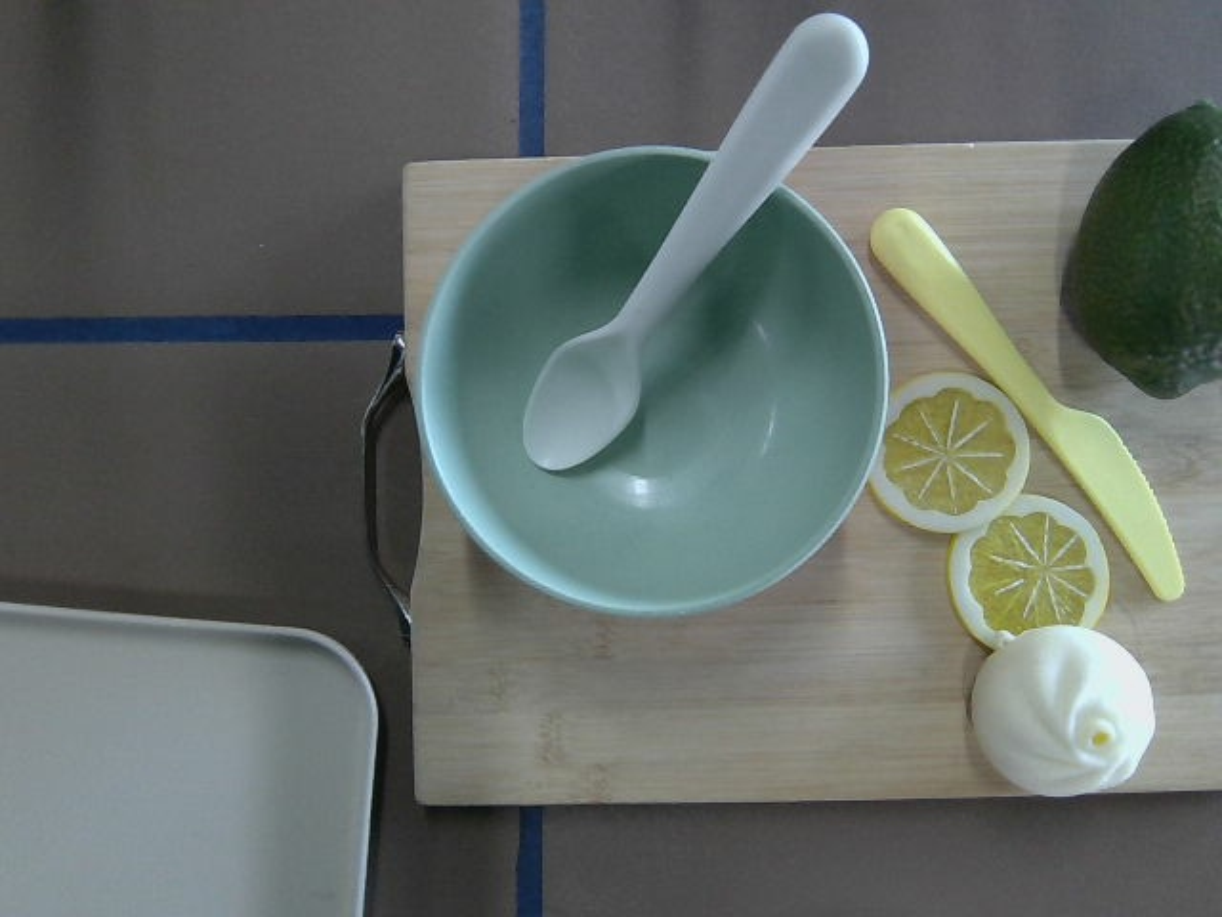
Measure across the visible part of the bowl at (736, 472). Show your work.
Physical size ≈ 13.4 cm
Edges: (438, 290), (865, 478)
Apparent size = √((865 − 438)² + (478 − 290)²) = 467 px
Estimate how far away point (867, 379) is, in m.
0.253
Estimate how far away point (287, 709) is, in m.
0.340
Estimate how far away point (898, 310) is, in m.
0.324
